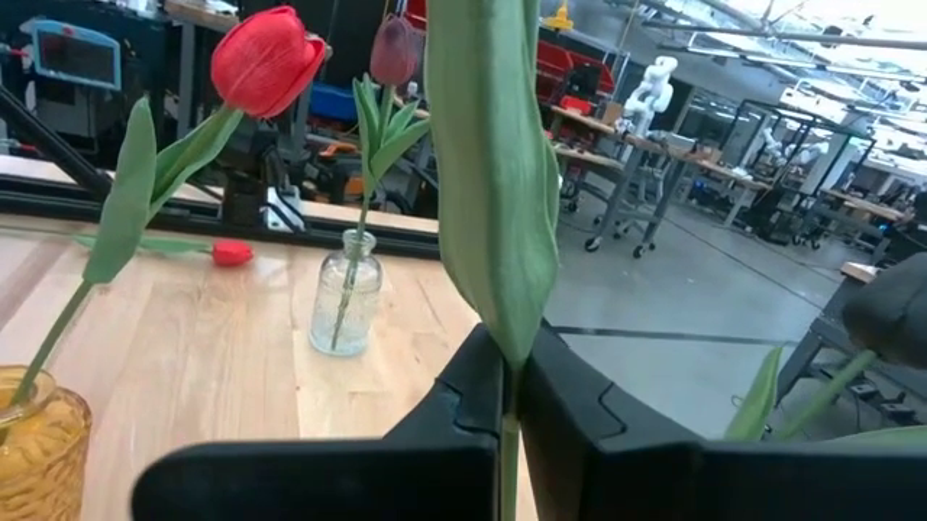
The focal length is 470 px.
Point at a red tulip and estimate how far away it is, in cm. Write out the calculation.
Pixel: (268, 58)
Endpoints: (225, 102), (302, 25)
Apparent size = √((302 - 225)² + (102 - 25)²) = 109 px
Real size ≈ 4.5 cm
Distance from the camera = focal length × real size / apparent size = 470 × 4.5 / 109 = 19.4 cm
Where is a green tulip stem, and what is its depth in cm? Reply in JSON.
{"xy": [81, 291], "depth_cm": 22.2}
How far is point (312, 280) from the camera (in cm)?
61.2
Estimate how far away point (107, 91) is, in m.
2.218
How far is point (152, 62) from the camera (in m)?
2.181
